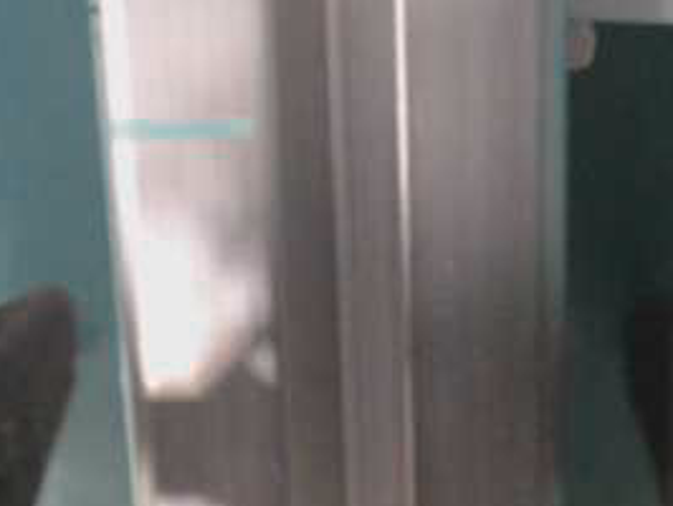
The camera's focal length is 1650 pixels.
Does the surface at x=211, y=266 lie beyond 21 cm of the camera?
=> no
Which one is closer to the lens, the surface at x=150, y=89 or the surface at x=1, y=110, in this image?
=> the surface at x=150, y=89
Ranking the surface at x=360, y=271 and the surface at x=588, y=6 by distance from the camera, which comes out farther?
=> the surface at x=588, y=6
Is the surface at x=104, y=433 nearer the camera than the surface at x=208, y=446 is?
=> no
